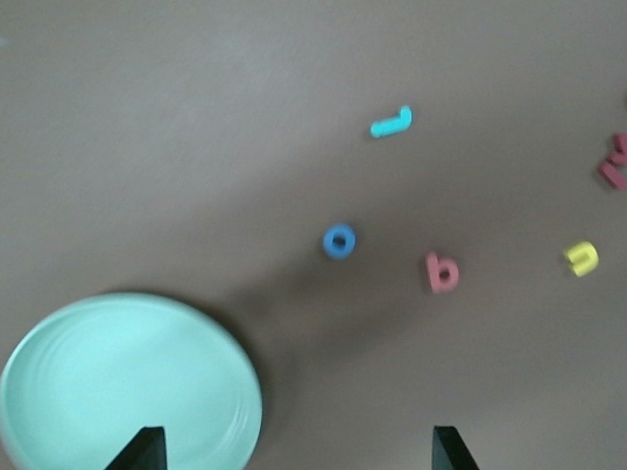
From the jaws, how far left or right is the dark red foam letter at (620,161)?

25.3 cm right

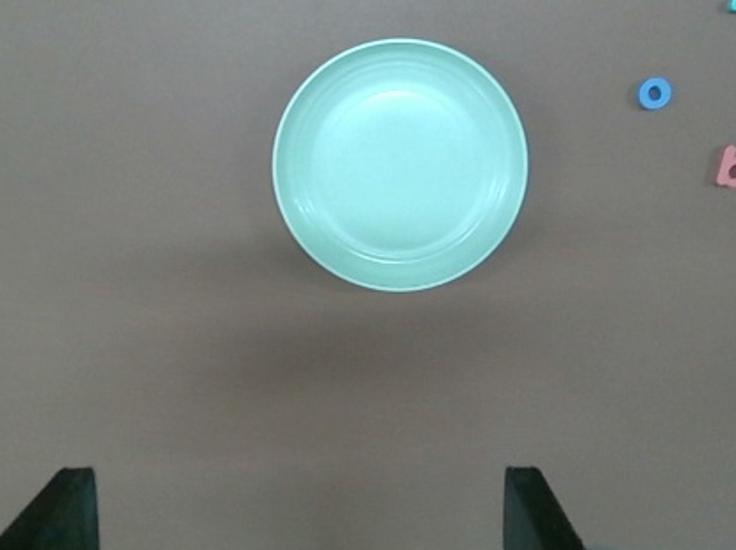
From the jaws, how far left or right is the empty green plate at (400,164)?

5.3 cm right

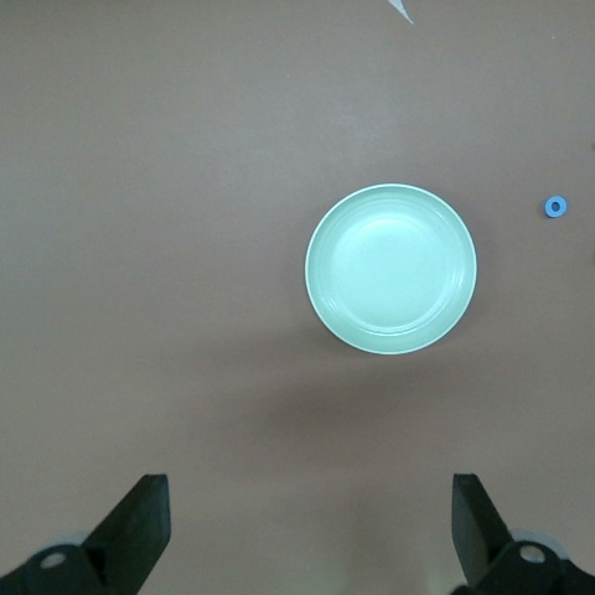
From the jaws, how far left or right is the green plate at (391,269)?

6.8 cm right

